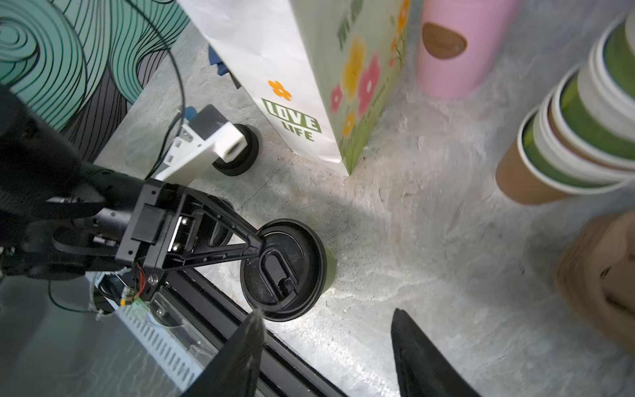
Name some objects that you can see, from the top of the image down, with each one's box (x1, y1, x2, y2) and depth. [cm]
pink cup: [416, 0, 520, 99]; 25.4 cm
black round lid: [240, 220, 326, 321]; 19.8 cm

